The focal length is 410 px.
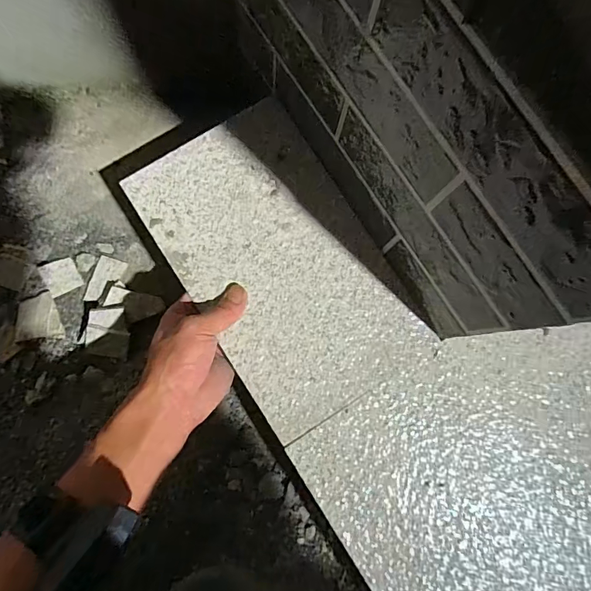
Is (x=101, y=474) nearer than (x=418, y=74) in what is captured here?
No

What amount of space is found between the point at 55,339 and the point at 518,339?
49.1cm

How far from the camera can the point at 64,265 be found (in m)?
0.468

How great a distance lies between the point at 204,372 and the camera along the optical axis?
1.162ft

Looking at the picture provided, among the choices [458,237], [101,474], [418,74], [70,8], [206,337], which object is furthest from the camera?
[70,8]

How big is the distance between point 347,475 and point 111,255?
35.3 centimetres

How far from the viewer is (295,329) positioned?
393mm

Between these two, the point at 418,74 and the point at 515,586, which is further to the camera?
the point at 515,586

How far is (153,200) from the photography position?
401mm

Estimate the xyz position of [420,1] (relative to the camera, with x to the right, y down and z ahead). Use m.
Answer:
(0.057, -0.135, 0.190)

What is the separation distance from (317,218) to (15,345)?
1.177 ft

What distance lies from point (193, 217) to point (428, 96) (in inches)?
9.82

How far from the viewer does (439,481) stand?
379 millimetres

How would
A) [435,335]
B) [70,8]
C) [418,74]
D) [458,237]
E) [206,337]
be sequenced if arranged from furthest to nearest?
[70,8], [435,335], [206,337], [458,237], [418,74]

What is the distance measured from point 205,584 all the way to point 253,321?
0.841 feet

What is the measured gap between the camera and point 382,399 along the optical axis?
38.7 centimetres

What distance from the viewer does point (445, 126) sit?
22.2 cm

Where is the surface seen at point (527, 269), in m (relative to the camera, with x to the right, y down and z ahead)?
(0.129, -0.014, 0.229)

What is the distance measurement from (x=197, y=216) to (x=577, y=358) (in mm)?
395

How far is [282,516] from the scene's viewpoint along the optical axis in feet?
1.454

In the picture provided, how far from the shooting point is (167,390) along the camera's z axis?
0.336 metres

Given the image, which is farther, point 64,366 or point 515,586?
point 64,366

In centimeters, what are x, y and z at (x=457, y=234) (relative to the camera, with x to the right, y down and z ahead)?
(10.7, -4.0, 27.2)
